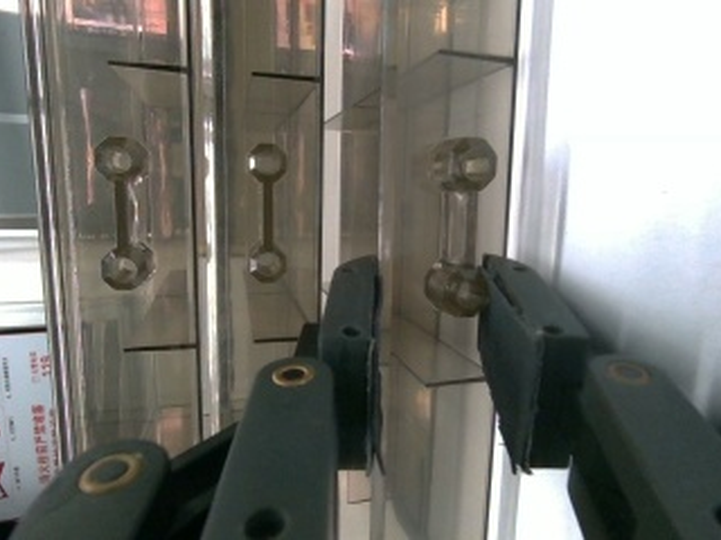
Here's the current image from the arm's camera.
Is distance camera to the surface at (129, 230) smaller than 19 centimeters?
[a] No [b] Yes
[b]
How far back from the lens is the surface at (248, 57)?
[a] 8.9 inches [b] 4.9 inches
[b]
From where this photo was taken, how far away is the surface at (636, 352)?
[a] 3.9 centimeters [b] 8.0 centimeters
[b]
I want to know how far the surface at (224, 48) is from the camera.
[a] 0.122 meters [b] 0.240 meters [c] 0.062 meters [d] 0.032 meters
[a]
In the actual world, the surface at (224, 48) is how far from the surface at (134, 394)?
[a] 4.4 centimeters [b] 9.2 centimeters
[b]
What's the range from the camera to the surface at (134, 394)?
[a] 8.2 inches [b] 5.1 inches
[b]
